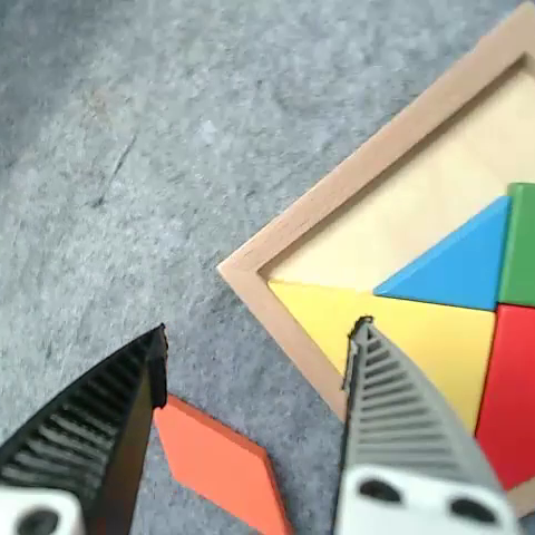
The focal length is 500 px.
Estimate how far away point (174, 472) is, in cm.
18.4
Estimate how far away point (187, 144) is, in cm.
17.7
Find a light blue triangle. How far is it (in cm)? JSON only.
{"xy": [456, 273], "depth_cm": 15.2}
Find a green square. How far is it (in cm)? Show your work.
Pixel: (525, 284)
Opposite edges: (524, 184), (524, 304)
Apparent span = 304 - 184 = 120 px
Real span ~ 3.5 cm
Distance from the camera = focal length * real span / apparent span = 500 * 3.5 / 120 = 14.6 cm
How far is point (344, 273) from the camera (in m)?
0.167
